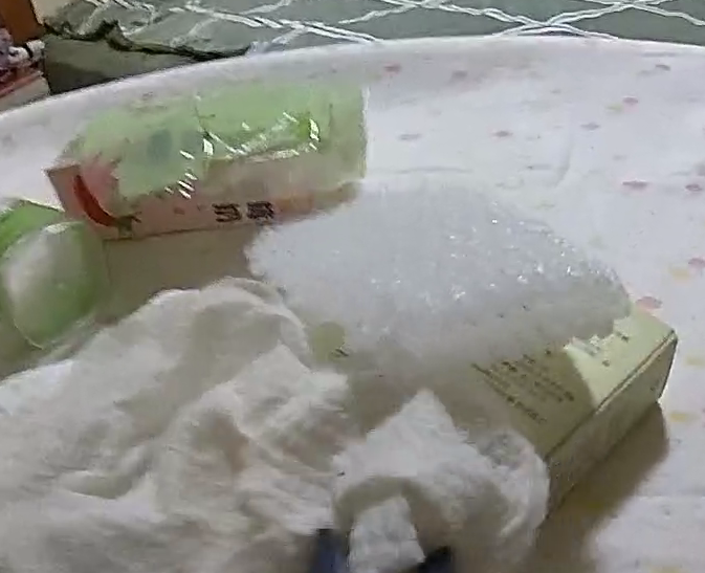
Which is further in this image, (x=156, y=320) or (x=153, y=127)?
(x=153, y=127)

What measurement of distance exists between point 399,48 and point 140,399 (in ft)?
1.091

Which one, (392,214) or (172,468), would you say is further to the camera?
(392,214)

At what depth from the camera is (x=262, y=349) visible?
161 millimetres

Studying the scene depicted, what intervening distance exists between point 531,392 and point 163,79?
1.270 feet

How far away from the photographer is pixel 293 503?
122mm

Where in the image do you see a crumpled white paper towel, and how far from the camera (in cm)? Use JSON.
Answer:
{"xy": [196, 463], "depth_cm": 13.3}

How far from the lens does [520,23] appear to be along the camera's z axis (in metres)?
1.129

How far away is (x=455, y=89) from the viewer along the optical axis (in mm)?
380

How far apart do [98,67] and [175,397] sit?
171.2 centimetres

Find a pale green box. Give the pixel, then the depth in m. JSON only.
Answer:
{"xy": [594, 379], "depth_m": 0.161}

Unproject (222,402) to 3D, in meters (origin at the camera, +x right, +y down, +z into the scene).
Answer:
(-0.030, 0.026, 0.144)

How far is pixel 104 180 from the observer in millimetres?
267

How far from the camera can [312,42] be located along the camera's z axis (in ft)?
3.763

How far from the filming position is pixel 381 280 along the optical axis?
0.178m

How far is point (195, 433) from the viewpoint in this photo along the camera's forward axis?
13.8cm

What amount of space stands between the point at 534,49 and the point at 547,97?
0.054 metres

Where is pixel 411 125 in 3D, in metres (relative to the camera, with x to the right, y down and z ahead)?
(0.033, -0.093, 0.360)

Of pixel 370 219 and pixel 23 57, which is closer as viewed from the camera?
pixel 370 219
